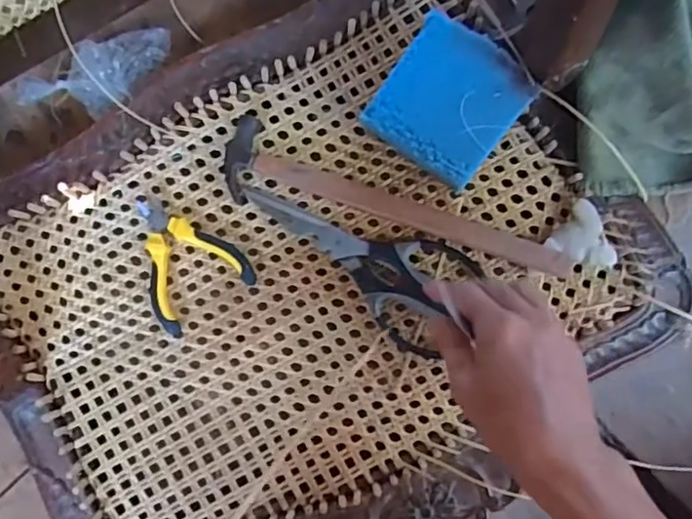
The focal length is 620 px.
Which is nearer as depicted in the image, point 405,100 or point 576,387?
point 576,387

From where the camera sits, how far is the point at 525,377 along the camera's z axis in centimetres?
34.7

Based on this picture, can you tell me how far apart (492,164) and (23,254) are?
1.224 ft

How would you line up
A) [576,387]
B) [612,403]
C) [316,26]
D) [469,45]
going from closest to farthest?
[576,387] → [469,45] → [316,26] → [612,403]

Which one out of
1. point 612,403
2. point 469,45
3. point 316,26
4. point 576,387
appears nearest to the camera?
point 576,387

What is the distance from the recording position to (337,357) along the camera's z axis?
19.11 inches

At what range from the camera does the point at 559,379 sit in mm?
352

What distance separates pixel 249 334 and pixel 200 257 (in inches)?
2.81

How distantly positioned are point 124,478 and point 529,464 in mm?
318

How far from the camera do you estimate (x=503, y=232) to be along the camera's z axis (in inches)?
18.69

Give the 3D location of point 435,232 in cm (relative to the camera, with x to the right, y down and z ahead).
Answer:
(6.9, -2.1, 47.9)

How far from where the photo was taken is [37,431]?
19.12 inches

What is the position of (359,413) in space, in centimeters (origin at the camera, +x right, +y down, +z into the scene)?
(1.0, 12.0, 48.4)

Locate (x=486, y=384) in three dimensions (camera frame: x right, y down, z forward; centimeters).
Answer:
(8.2, 7.3, 35.9)

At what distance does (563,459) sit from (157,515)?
0.322 meters

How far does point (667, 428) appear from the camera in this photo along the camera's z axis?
1199 mm

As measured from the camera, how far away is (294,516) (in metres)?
0.484

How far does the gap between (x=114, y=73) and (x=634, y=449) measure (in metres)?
1.155

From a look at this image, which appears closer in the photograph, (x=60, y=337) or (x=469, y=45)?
(x=469, y=45)

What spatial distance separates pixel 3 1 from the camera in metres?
0.445

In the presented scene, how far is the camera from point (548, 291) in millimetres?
478

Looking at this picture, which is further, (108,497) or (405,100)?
(108,497)

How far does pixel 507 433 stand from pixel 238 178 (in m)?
0.273
